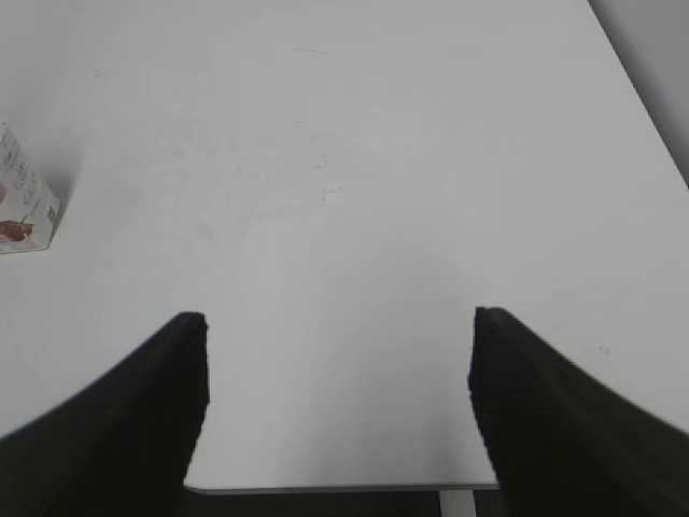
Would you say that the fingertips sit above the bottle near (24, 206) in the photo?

No.

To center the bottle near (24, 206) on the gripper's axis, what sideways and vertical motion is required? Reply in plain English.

The sideways and vertical offset from the gripper's axis to the bottle near (24, 206) is 22.4 centimeters left and 6.4 centimeters down.

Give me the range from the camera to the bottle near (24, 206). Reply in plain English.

The bottle near (24, 206) has a depth from the camera of 38.3 centimeters.

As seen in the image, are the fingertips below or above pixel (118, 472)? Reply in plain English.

In the image, the fingertips are above pixel (118, 472).

